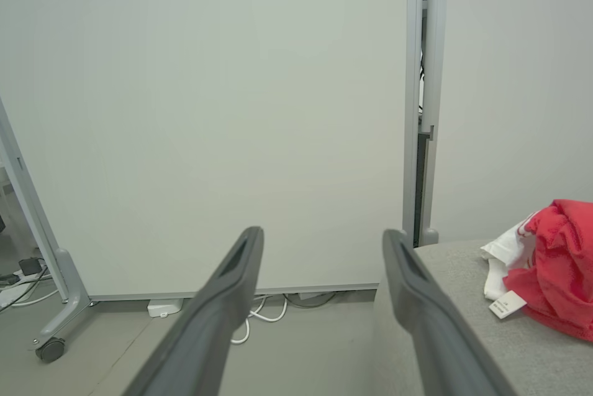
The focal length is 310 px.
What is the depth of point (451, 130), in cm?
68.8
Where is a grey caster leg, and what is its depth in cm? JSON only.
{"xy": [47, 345], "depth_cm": 77.0}
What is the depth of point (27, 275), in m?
1.175
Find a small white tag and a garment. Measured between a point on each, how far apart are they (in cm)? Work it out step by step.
Small white tag: at (511, 302), depth ≈ 31.2 cm
Garment: at (588, 288), depth ≈ 24.2 cm
Gap in the image plane ≈ 3.7 cm
Depth gap = 31.2 − 24.2 = 7.0 cm
Total distance = √(gap in the image plane² + depth gap²) = √(3.7² + 7.0²) = 7.9 cm
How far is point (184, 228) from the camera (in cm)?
81.3
